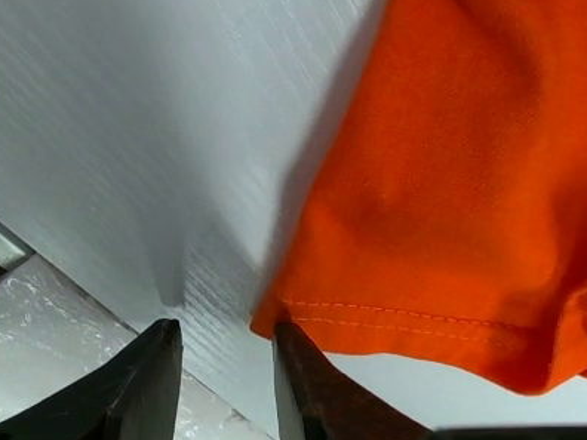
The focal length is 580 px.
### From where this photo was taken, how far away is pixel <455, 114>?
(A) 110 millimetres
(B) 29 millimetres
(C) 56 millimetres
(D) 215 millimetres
A

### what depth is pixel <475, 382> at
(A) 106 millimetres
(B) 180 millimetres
B

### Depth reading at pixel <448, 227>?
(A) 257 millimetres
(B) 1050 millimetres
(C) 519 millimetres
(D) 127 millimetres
D

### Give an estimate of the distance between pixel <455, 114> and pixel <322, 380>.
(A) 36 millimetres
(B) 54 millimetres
B

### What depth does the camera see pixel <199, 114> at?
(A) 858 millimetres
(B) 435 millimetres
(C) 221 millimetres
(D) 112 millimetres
D

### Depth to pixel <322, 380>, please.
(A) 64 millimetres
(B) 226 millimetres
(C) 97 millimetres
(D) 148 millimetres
C

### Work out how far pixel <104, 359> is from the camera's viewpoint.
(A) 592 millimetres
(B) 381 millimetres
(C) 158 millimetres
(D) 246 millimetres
C

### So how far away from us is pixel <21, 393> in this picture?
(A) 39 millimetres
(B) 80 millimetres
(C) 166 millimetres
C

